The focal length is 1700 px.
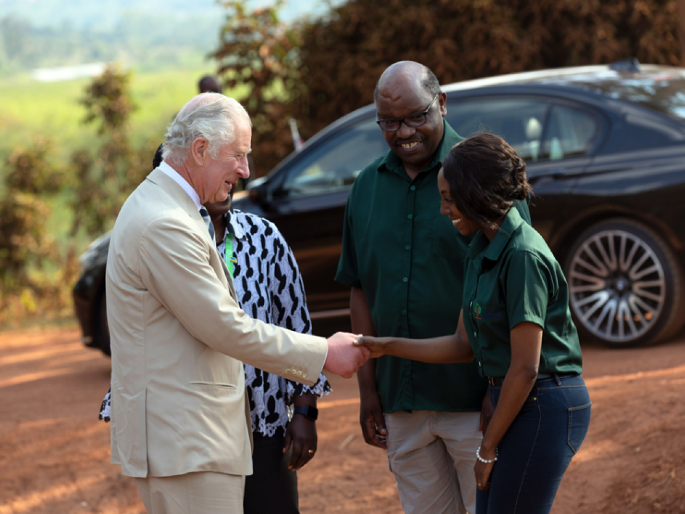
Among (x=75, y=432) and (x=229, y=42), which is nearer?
(x=75, y=432)

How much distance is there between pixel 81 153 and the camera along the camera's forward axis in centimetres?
3626

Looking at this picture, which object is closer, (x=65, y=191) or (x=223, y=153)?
(x=223, y=153)

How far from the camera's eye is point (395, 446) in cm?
634

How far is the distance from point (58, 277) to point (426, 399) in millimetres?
23904

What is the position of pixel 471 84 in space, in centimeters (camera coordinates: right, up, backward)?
(105, 140, -1384)

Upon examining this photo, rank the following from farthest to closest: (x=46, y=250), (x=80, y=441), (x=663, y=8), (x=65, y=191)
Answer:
1. (x=65, y=191)
2. (x=46, y=250)
3. (x=663, y=8)
4. (x=80, y=441)

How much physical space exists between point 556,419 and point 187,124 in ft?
4.66

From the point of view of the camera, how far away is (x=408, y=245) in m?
6.09

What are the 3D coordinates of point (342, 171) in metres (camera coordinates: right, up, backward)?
(0.00, 0.69, -13.59)

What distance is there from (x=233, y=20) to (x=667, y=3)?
23.4 feet

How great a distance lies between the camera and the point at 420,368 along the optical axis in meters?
6.12

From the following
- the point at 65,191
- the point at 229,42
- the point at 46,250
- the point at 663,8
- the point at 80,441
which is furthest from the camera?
the point at 65,191

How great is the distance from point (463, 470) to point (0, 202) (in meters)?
27.6

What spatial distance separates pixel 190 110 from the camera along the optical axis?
206 inches

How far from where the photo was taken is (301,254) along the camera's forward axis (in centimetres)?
1340

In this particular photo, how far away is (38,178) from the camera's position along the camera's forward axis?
34.1m

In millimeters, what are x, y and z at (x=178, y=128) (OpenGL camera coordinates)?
(-503, 393, -5232)

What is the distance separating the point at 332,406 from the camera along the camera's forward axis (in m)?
11.7

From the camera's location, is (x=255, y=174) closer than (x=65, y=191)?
Yes

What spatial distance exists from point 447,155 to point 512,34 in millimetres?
15728

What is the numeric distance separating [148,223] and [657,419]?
501cm

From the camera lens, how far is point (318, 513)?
358 inches
